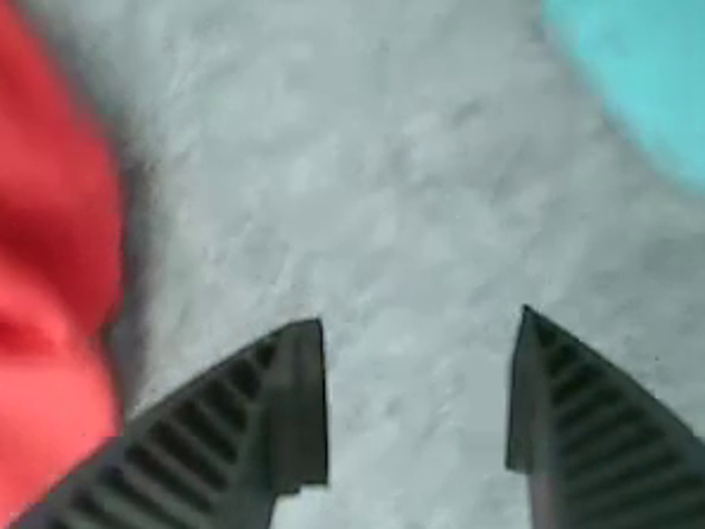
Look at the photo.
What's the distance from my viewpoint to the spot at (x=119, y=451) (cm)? 10.8 cm
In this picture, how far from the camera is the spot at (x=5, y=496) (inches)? 9.3 in
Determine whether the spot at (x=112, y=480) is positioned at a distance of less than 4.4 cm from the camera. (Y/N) N
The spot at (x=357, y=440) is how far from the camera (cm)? 26.3 cm
